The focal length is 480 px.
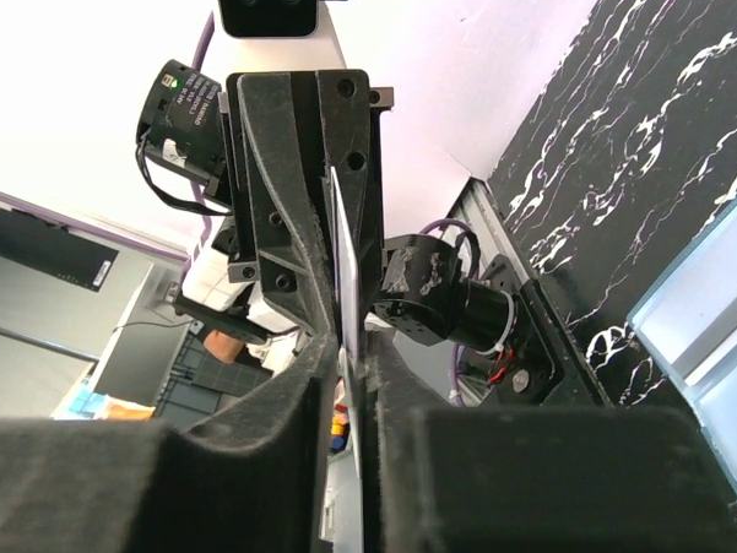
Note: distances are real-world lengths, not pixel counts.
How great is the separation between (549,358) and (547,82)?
0.384m

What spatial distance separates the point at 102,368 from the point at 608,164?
88.3cm

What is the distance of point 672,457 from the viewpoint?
3.2 cm

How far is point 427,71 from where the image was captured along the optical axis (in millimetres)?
631

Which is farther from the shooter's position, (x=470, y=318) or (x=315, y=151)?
(x=470, y=318)

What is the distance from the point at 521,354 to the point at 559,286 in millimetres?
68

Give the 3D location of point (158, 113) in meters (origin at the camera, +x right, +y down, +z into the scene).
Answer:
(-0.115, -0.089, 0.266)

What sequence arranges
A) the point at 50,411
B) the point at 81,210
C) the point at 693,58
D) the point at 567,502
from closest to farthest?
the point at 567,502, the point at 693,58, the point at 81,210, the point at 50,411

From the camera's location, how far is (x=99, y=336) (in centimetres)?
289.3

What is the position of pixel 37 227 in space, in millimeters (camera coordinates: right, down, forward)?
(-608, -90, 884)

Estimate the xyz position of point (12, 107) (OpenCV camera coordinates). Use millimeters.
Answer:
(-458, -218, 624)

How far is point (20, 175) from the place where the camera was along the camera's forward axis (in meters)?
0.678

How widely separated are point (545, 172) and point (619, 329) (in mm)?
240

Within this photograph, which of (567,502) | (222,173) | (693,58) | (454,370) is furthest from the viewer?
(454,370)

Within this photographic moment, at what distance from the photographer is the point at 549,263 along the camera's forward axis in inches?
17.47

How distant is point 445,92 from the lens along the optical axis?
644 millimetres

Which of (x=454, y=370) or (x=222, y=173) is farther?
(x=454, y=370)

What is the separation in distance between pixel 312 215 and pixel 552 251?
32.5cm

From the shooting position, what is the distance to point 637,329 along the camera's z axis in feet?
0.990

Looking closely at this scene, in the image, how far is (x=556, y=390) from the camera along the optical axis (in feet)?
1.217

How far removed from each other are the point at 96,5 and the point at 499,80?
1.619 feet

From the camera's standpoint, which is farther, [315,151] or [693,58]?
[693,58]

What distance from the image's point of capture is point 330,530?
2.385 feet
